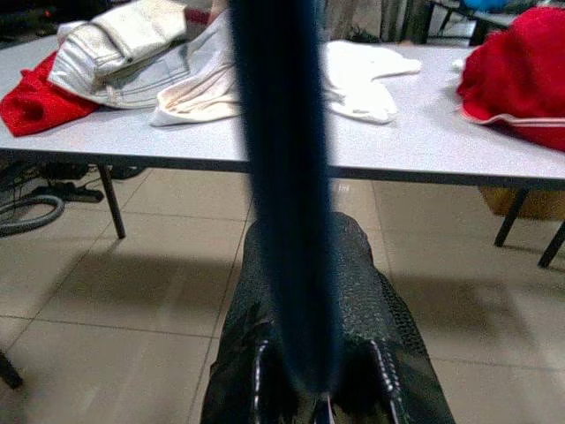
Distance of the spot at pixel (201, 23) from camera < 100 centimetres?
yes

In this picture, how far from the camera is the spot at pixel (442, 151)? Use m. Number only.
0.482

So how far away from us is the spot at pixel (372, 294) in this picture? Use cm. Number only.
6.5

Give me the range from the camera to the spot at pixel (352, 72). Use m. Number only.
0.656

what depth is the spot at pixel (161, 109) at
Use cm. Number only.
48.4

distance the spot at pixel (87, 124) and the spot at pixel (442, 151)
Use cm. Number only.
48.3

